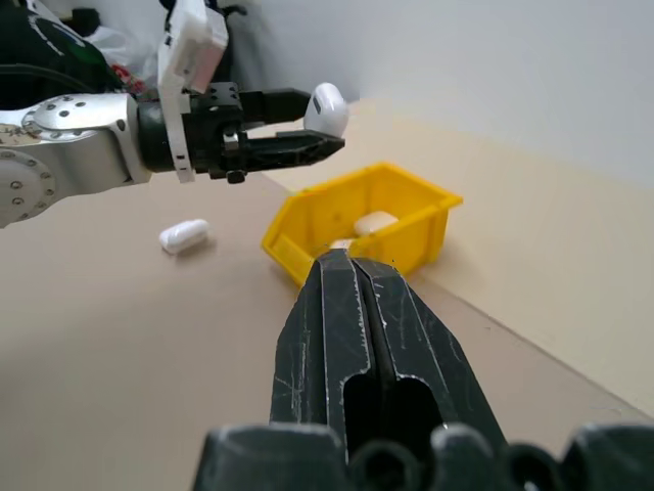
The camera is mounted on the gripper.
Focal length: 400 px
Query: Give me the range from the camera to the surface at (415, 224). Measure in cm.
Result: 36.8 cm.
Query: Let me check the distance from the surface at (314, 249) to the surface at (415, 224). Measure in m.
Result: 0.122 m.
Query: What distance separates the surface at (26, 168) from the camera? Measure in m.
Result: 0.249 m.
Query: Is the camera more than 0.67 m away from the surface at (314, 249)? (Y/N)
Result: N.
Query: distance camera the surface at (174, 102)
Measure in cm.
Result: 26.3 cm.
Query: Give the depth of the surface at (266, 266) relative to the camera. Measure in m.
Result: 0.425 m.
